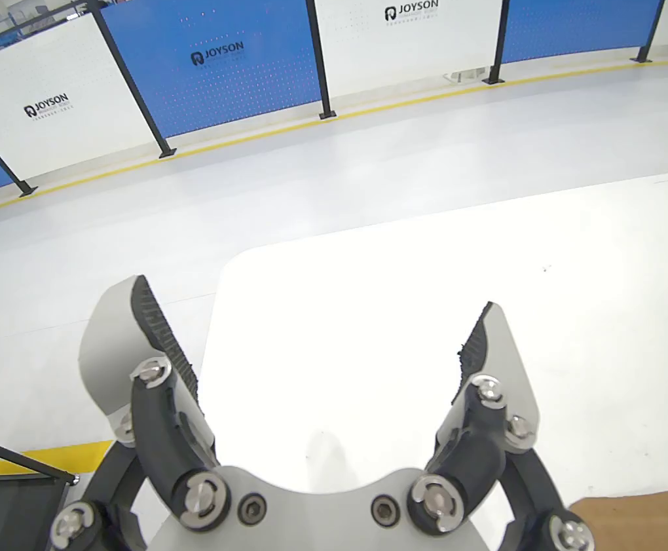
Judging from the image, how far is the spot at column 16, row 300 from the spot at column 337, row 328? Use feet. A rough figure will do. Number only.
7
Find the distance between the spot at column 440, row 38 and the camera. Use feet. A rough figure will do. Number only.
8
Report the depth value at the spot at column 255, row 320. Use feet. A rough figure will do. Number only.
1
